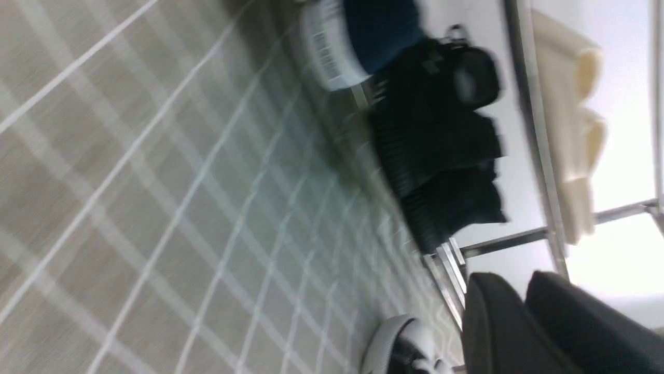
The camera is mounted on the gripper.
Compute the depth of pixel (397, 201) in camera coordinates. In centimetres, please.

47.3 cm

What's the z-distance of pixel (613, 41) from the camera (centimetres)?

56.0 cm

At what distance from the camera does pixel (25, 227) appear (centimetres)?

18.6 cm

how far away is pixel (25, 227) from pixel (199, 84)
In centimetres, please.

16.1 cm

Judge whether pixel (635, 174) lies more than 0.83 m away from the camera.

no

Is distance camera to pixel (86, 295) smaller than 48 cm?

yes

